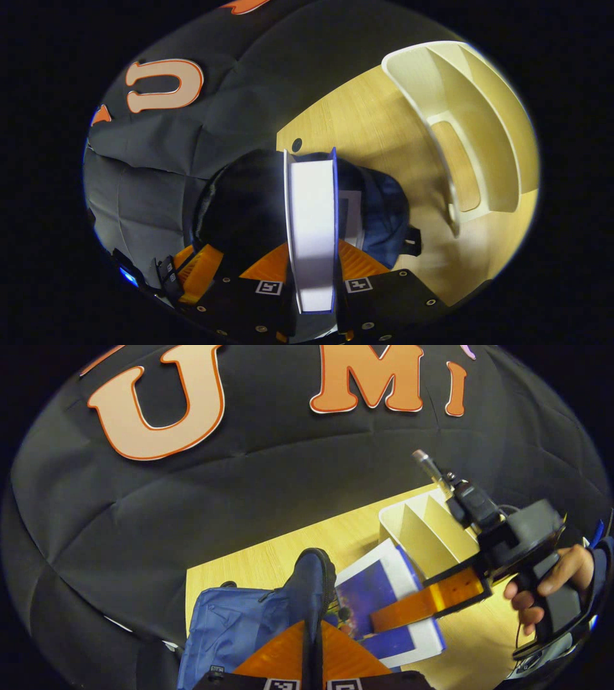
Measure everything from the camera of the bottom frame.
depth to the wooden table at 255,559 (cm)	60.8
depth to the spot at pixel 181,581 (cm)	57.7
depth to the spot at pixel 152,460 (cm)	35.2
